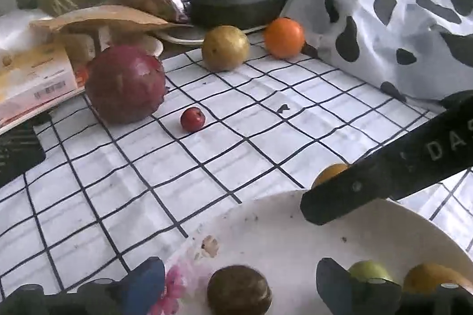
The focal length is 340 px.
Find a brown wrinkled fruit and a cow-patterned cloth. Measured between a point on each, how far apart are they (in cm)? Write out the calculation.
Brown wrinkled fruit: pixel (239, 294), depth: about 16.6 cm
Cow-patterned cloth: pixel (424, 1), depth: about 36.8 cm
Gap across the image: about 41.2 cm
Depth gap = 36.8 - 16.6 = 20.2 cm
Distance = sqrt(gap across the image^2 + depth gap^2) = sqrt(41.2^2 + 20.2^2) = 45.9 cm
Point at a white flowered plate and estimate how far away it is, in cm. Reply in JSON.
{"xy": [289, 239], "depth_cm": 20.4}
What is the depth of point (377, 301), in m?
0.09
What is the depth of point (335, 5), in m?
0.37
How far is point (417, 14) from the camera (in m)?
0.35
